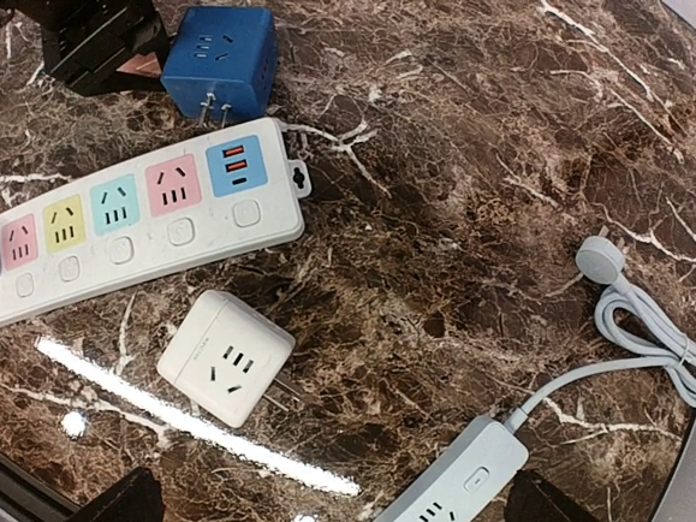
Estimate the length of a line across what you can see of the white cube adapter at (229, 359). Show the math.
True size ≈ 5.7 cm
Edge pixels: (180, 325), (268, 386)
Size in pixels = sqrt((268 - 180)^2 + (386 - 325)^2) = 107 px
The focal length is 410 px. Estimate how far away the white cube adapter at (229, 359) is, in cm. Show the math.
Depth = focal length * true size / size in pixels = 410 * 5.7 / 107 = 21.8 cm
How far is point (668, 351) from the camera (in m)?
0.251
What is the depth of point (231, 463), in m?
0.261
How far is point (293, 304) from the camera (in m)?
0.267
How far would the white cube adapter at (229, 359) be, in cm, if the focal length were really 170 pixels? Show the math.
Depth = focal length * true size / size in pixels = 170 * 5.7 / 107 = 9.1 cm
